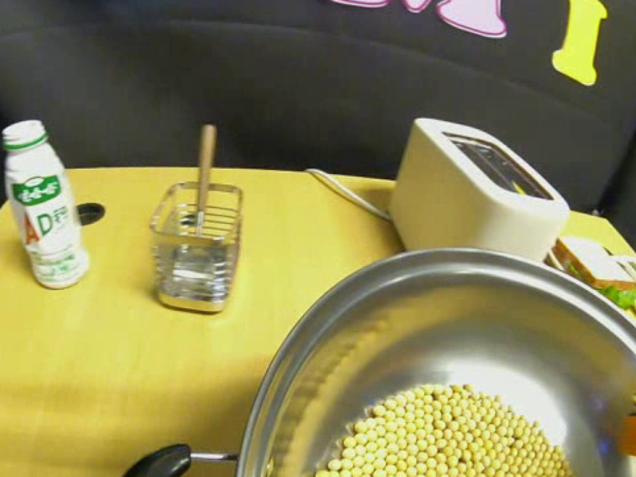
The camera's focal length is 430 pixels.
(1) Estimate how far from the lens the wooden table seen at <33, 380> is. (Unit: m)
Solution: 0.288
(2) Estimate how far from the lens the point at <548, 289> is. (Unit: m)
Solution: 0.232
(3) Estimate how far from the lens the steel pot seen at <468, 326> is. (Unit: m)
Solution: 0.240
(4) Estimate how far from the lens the point at <174, 327> is. (Unit: m)
Solution: 0.385
(5) Estimate how far from the lens the point at <410, 471> is. (Unit: m)
Solution: 0.194
(6) Estimate how far from the lens the point at <494, 414> is. (Unit: m)
Solution: 0.236
(7) the depth at the point at <394, 432>, in m?
Solution: 0.211
(8) Range to the point at <111, 111>, in m?
Solution: 0.639
